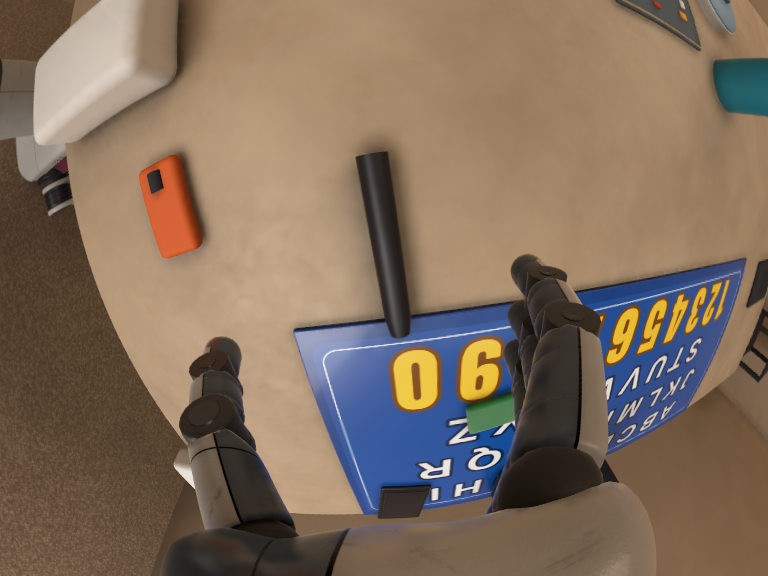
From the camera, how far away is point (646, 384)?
39.0 centimetres

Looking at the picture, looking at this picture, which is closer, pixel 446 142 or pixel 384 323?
pixel 446 142

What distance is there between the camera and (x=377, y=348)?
1.018ft

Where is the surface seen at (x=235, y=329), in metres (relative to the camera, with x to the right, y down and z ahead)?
(-0.169, 0.047, 0.303)

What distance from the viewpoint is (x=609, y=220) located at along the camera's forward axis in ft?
0.882

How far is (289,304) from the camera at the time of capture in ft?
0.963

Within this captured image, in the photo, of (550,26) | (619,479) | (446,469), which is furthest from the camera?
(619,479)

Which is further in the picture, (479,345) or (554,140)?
(479,345)

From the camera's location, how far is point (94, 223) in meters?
0.237

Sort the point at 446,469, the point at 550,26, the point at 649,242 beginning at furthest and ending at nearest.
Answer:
the point at 446,469 → the point at 649,242 → the point at 550,26

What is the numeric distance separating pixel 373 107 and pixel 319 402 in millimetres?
329

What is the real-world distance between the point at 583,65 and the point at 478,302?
0.295 m

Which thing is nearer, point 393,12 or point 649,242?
point 393,12

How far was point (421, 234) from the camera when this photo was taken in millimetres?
270

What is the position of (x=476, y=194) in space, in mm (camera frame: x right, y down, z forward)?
(86, -87, 257)

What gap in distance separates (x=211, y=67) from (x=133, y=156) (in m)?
0.129

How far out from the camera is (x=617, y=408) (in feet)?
1.330

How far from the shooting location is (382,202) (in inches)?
9.02

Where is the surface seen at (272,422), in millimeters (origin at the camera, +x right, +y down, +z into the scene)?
(-158, 191, 367)

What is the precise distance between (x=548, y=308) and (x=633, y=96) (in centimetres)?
36.5

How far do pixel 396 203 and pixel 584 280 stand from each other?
244 millimetres

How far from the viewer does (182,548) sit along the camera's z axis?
2.5 cm

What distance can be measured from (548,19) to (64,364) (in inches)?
52.07
